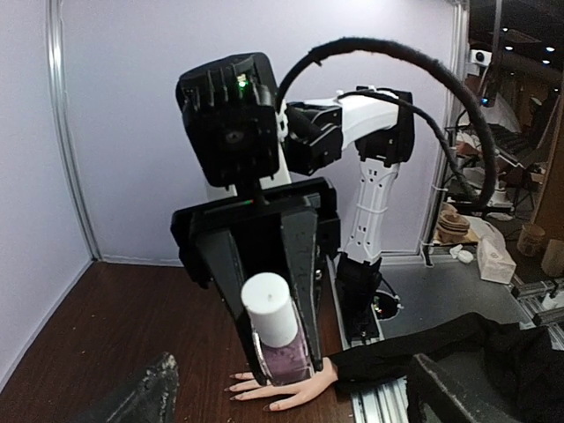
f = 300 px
Along the tool axis, the purple bottle at (280, 345) sits beyond the tool tip by 15 millimetres.
The straight-line distance between the gripper tips and the white cap at (265, 294) is 30 millimetres.
